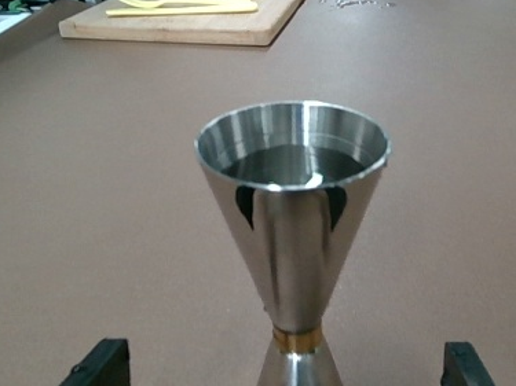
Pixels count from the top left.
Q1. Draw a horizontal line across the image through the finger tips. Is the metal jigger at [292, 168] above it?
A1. Yes.

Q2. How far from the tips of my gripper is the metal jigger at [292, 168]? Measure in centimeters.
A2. 5.9 cm from the fingertips.

